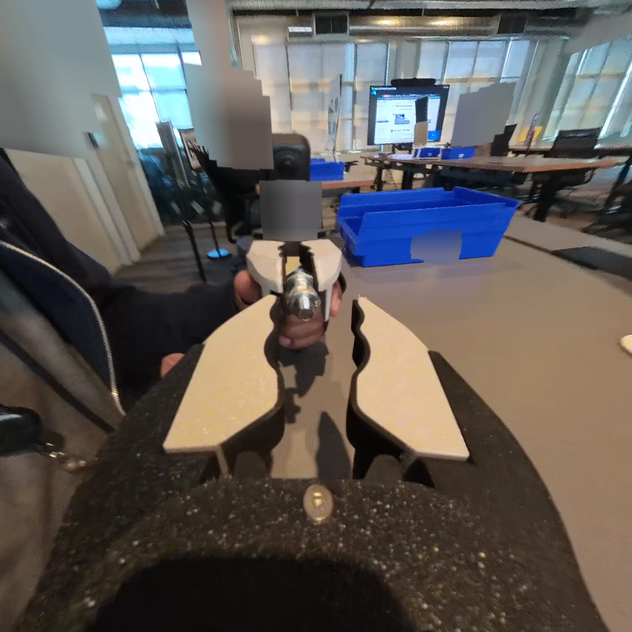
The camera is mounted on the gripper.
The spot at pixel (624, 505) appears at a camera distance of 6.6in.
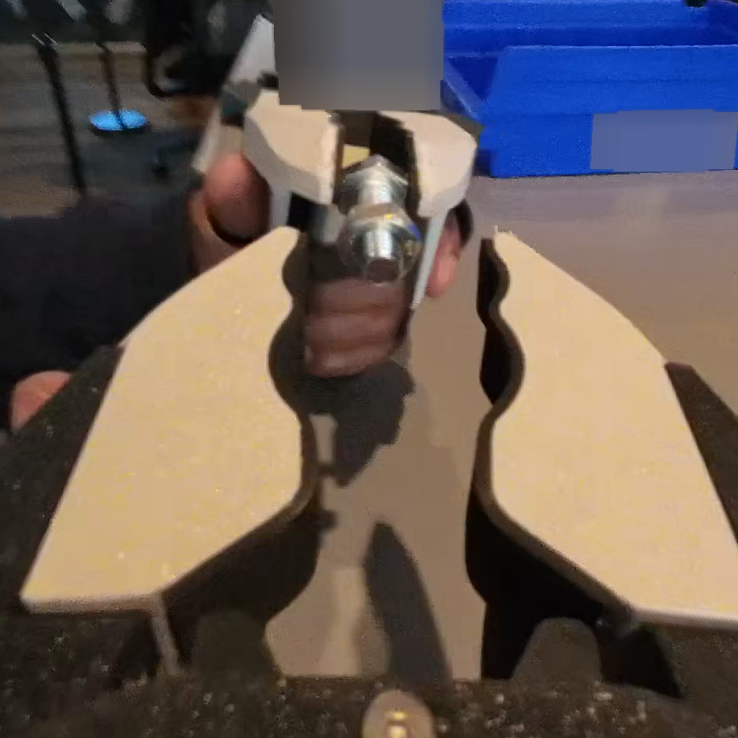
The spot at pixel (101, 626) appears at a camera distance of 2.6in.
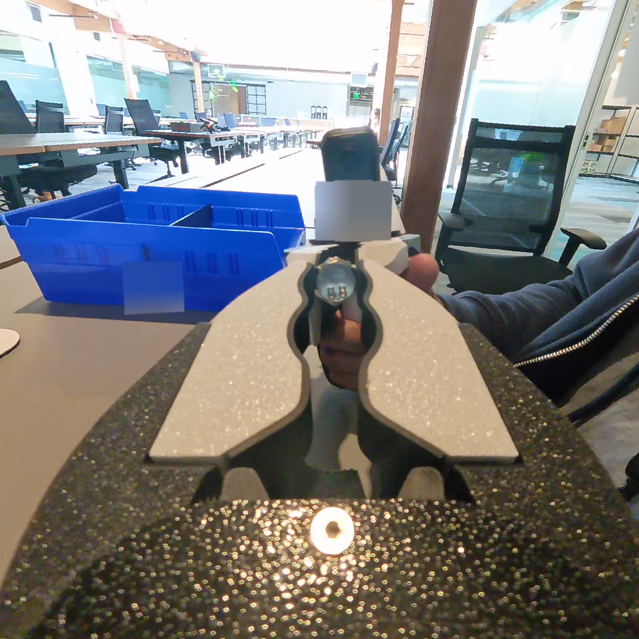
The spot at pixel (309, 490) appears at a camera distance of 8.9in.
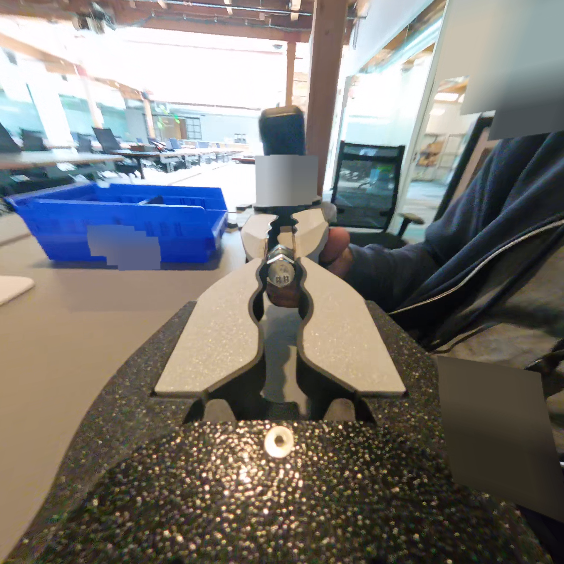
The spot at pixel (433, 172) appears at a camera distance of 154.2in.
